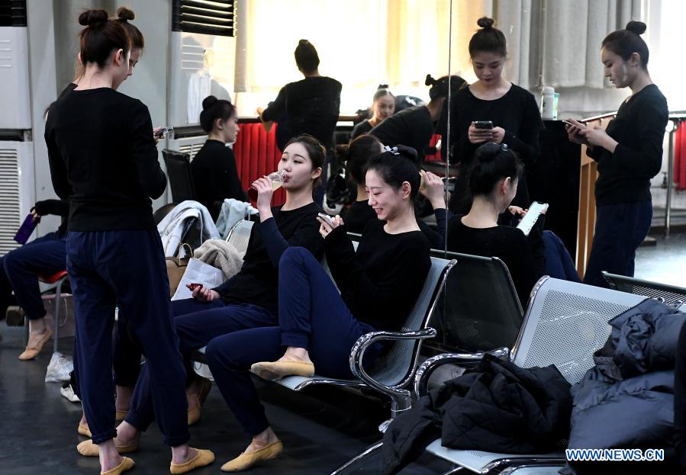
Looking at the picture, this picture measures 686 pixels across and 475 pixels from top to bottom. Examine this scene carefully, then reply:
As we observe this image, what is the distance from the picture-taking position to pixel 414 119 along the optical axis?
14.7ft

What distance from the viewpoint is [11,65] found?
588 cm

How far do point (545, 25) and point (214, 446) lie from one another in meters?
2.17

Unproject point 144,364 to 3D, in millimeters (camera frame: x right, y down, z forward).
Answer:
(-749, 481, 3578)

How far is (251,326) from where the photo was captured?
12.4ft

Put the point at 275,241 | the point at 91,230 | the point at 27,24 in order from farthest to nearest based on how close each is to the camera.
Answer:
the point at 27,24
the point at 275,241
the point at 91,230

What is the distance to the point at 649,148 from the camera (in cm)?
358

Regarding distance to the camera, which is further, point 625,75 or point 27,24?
point 27,24

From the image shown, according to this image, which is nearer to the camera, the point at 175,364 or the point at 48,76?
the point at 175,364

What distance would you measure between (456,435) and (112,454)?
1.38m

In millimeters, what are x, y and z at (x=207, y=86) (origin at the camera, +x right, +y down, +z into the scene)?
(-892, -997, 6254)

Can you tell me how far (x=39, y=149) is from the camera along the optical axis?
6.03 metres

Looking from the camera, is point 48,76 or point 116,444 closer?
point 116,444

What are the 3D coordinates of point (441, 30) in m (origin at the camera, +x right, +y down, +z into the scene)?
(0.45, -0.95, 4.32)

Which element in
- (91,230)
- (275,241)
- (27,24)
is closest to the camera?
(91,230)

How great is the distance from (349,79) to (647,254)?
1.82 metres

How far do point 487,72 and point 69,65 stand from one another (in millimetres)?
3176

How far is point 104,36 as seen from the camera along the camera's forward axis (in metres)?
3.18

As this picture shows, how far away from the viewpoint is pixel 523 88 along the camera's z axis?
13.0 ft

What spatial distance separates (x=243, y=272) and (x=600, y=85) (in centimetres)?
163

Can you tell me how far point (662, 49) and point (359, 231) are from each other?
1582 millimetres

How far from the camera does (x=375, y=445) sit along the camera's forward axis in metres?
3.16

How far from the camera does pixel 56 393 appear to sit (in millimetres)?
4508
